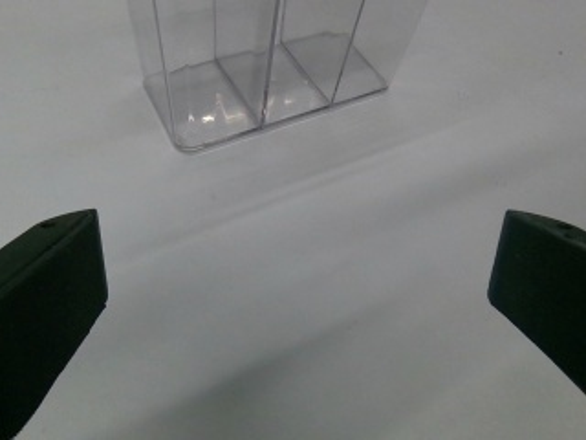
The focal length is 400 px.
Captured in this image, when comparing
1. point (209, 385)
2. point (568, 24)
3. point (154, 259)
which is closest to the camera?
point (209, 385)

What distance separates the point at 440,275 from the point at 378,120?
0.299ft

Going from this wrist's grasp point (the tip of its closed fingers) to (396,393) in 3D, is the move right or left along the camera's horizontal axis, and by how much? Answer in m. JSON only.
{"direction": "right", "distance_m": 0.034}

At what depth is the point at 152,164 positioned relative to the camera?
18.2 cm

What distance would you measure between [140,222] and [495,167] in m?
0.178

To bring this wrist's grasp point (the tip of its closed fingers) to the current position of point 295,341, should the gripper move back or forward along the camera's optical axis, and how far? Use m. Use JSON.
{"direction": "forward", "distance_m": 0.038}

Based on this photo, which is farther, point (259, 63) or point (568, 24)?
point (568, 24)

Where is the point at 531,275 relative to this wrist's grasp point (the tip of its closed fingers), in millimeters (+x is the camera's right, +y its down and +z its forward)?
(46, 10, -27)

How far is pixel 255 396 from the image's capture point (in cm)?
13.8

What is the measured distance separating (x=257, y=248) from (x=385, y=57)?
0.120 meters

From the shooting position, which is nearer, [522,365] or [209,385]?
[209,385]

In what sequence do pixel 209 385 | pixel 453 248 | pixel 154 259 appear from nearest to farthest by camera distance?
pixel 209 385 → pixel 154 259 → pixel 453 248

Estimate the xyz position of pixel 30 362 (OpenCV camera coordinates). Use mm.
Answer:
(-45, 24, 65)

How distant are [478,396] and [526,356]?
0.028 m

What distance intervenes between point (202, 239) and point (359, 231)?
0.069 meters

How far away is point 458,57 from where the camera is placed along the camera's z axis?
25.7 cm

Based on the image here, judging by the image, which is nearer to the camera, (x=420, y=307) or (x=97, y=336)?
(x=97, y=336)

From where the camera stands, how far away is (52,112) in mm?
189

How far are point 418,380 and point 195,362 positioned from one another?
0.272ft

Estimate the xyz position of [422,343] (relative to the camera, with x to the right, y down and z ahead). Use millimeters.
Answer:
(50, 48, 158)

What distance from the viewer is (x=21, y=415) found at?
64 millimetres

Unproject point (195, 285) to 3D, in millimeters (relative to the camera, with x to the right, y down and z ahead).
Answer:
(-39, 26, 156)

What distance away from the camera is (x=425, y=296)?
6.62 inches

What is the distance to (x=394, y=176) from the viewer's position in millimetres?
199

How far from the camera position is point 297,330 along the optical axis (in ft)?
0.500

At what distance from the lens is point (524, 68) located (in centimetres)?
26.0

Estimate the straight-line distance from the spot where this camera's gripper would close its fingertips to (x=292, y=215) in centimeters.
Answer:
6.7
